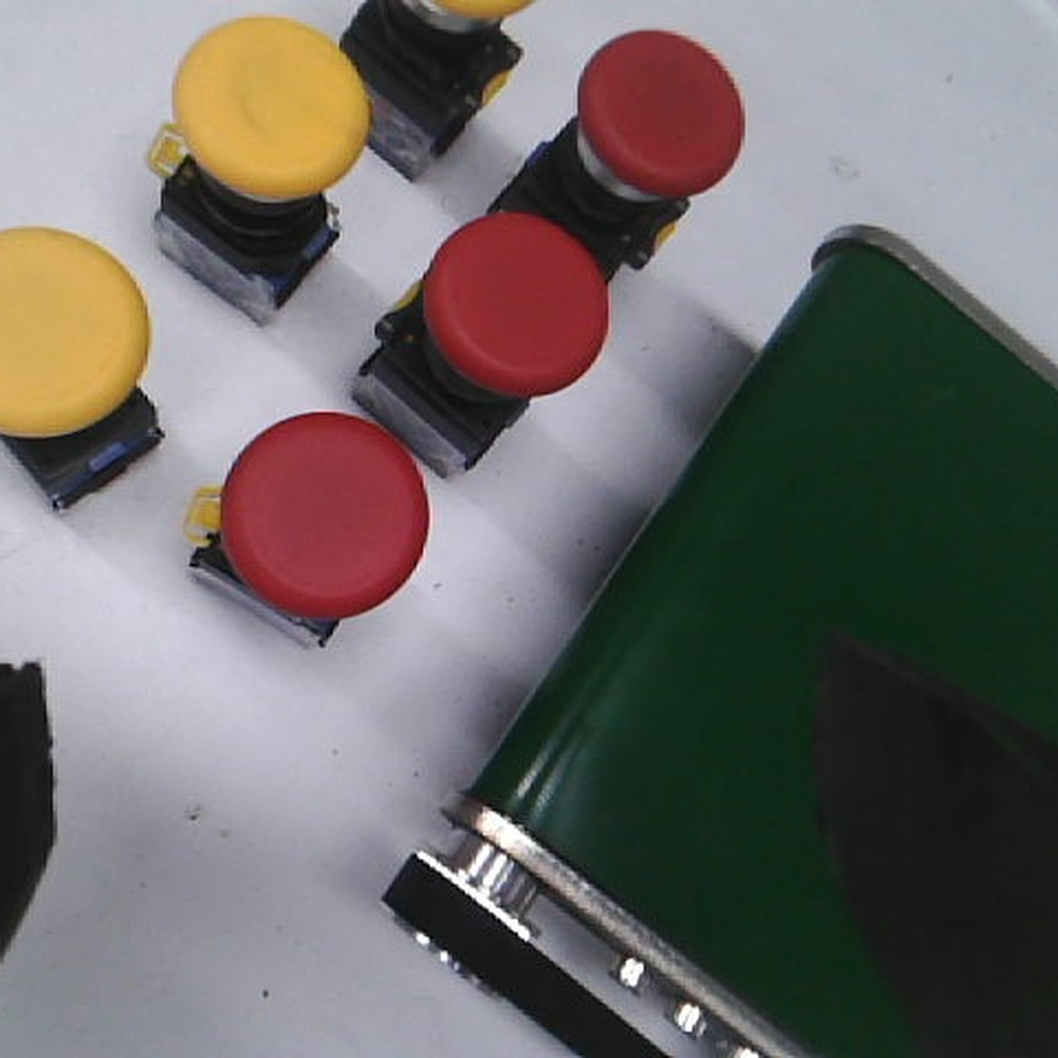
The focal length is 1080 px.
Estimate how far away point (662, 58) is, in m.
0.234
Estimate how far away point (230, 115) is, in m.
0.207
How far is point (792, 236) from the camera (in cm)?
32.3
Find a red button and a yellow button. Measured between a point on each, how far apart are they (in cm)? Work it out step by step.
Red button: at (325, 508), depth ≈ 19.4 cm
Yellow button: at (36, 325), depth ≈ 18.9 cm
Difference in the image plane ≈ 5.9 cm
Depth difference = 19.4 - 18.9 = 0.5 cm
Total distance = √(difference in the image plane² + depth difference²) = √(5.9² + 0.5²) = 5.9 cm
